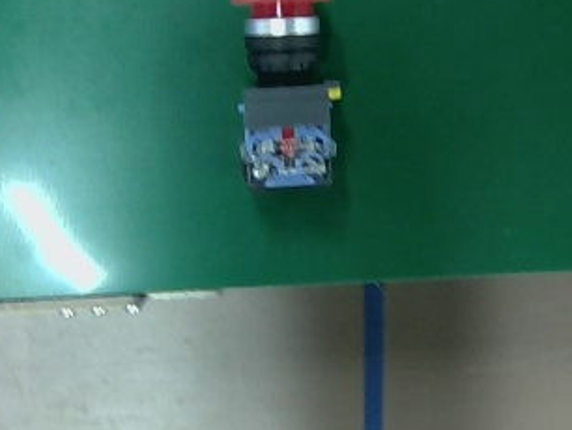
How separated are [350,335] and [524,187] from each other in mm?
126

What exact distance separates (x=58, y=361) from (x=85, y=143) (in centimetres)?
13.9

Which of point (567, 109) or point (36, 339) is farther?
point (36, 339)

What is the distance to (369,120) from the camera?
1.183 ft

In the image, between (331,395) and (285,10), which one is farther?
(331,395)

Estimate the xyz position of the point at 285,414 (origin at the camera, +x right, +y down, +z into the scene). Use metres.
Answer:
(-0.001, 0.103, 0.450)

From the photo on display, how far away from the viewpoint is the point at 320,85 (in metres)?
0.35

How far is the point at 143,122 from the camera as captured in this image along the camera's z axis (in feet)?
1.17

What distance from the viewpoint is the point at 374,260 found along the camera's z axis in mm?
368

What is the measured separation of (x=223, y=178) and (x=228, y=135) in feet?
0.06

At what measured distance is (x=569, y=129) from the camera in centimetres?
36.5

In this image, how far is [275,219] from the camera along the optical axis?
36.4 cm

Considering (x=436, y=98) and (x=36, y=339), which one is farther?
(x=36, y=339)

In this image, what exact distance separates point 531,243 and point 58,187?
20.0 cm

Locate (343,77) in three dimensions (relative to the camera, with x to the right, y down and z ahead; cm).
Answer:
(2.3, -5.6, 35.8)

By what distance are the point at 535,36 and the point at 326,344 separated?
184 millimetres

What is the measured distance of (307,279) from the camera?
1.207 feet

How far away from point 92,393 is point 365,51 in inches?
8.84

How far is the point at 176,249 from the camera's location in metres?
0.36

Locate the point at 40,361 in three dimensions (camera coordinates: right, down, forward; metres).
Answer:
(-0.126, 0.075, 0.440)

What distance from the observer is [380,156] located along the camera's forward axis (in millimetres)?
363
